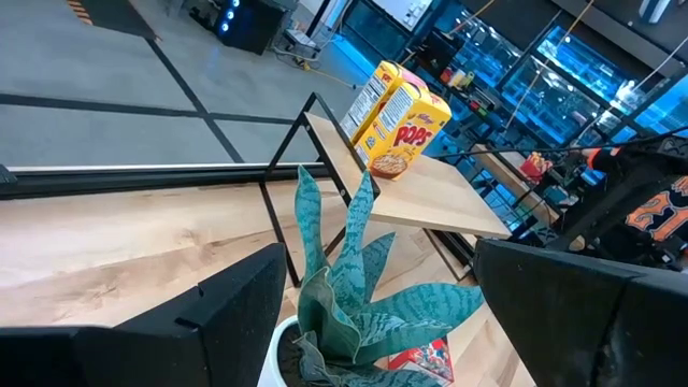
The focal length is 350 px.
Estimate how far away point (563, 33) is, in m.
2.990
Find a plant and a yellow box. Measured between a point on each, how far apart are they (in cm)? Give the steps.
Plant: pixel (340, 344), depth ≈ 24.9 cm
Yellow box: pixel (414, 116), depth ≈ 43.6 cm
Gap in the image plane ≈ 22.4 cm
Depth gap = 43.6 − 24.9 = 18.7 cm
Total distance = √(gap in the image plane² + depth gap²) = √(22.4² + 18.7²) = 29.2 cm
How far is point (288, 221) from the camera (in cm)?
55.7
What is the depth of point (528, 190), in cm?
205.6
